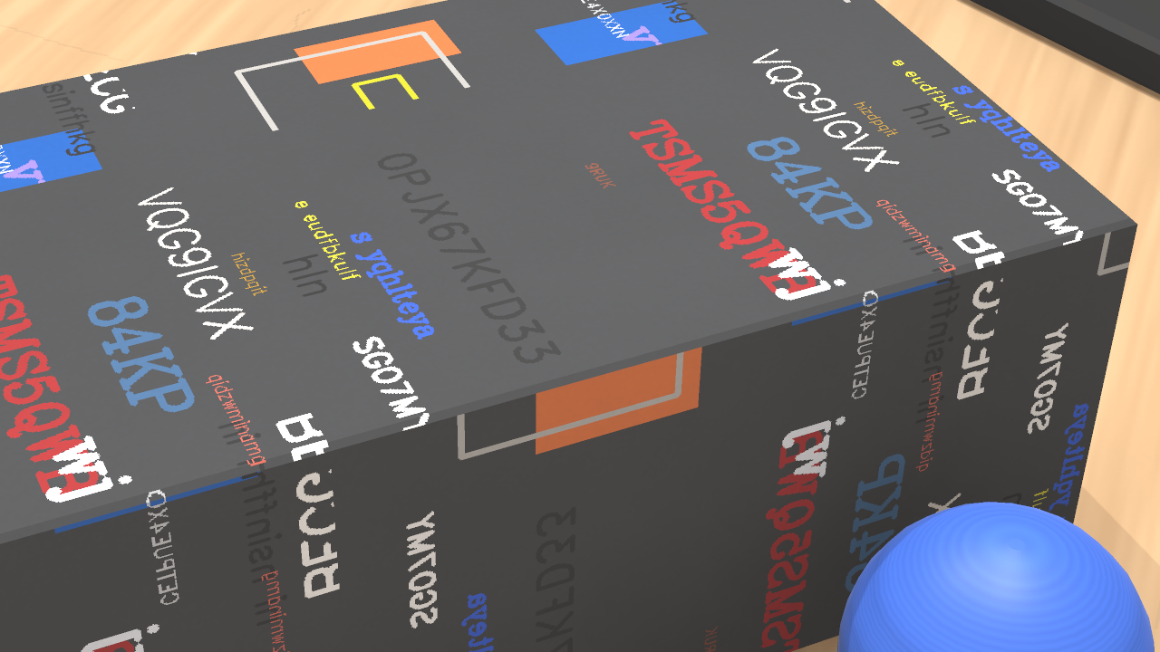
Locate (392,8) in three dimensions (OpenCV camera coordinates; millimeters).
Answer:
(-42, -71, 479)

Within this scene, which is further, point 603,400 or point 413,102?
point 413,102

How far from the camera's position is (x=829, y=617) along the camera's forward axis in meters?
0.322

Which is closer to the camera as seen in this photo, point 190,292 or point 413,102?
point 190,292

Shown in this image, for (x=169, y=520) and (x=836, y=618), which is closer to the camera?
(x=169, y=520)

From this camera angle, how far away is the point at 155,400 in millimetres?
265

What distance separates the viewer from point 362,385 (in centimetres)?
26.8

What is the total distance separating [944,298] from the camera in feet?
0.957

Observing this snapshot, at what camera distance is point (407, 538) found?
273mm

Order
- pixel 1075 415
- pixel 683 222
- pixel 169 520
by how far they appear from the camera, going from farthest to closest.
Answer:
pixel 1075 415 > pixel 683 222 > pixel 169 520

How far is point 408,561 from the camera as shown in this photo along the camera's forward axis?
0.275 m

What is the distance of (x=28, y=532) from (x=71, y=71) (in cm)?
22.7

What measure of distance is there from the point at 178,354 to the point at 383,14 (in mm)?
91

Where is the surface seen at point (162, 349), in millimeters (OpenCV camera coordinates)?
(-53, 3, 273)

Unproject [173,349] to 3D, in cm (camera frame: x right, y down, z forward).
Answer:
(-5.2, 0.3, 27.3)

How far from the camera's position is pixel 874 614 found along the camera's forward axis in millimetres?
284

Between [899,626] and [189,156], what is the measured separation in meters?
0.121

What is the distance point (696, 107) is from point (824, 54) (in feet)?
0.087

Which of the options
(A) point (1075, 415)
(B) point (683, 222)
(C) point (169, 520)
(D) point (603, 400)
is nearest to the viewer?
(C) point (169, 520)

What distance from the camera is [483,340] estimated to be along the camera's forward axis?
0.903 feet

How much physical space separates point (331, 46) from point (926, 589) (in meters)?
0.127

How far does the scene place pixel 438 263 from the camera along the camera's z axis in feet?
0.947

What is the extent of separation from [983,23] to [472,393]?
247 mm
